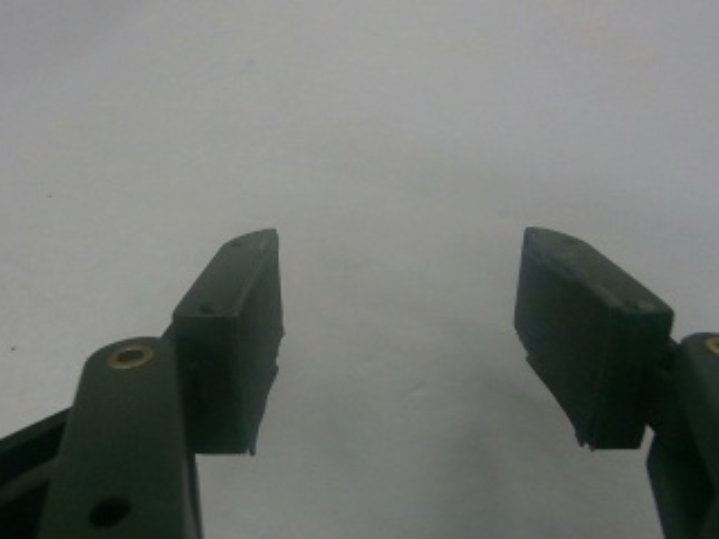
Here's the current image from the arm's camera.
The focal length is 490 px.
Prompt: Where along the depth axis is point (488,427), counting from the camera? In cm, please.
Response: Its depth is about 11.3 cm.

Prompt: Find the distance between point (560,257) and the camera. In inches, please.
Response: 3.4 in, roughly.

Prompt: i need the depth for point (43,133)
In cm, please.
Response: About 17.2 cm.

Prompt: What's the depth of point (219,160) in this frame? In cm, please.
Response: The camera is 16.0 cm from point (219,160).

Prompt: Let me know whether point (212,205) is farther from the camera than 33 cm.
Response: no

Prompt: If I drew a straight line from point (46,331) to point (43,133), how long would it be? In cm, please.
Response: Just about 8.0 cm.

